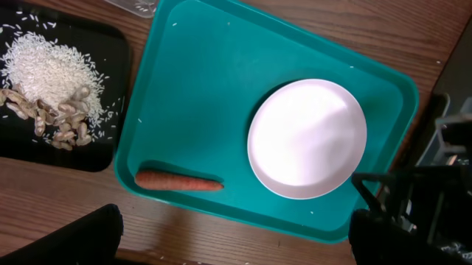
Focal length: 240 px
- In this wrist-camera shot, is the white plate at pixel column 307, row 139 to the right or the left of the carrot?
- right
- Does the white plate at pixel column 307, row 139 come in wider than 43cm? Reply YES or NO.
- NO
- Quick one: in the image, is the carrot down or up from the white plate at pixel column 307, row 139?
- down
